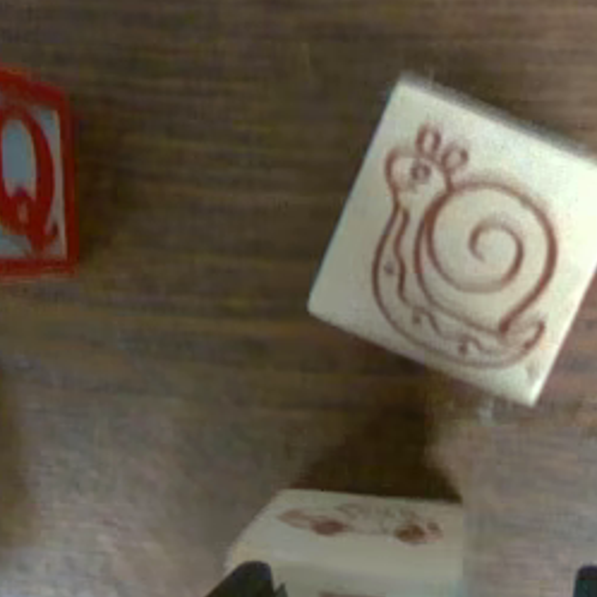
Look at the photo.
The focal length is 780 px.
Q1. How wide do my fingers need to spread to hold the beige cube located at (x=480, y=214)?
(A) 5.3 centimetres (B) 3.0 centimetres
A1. (B) 3.0 centimetres

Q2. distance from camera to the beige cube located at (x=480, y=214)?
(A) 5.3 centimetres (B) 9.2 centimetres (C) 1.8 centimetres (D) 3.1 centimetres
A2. (B) 9.2 centimetres

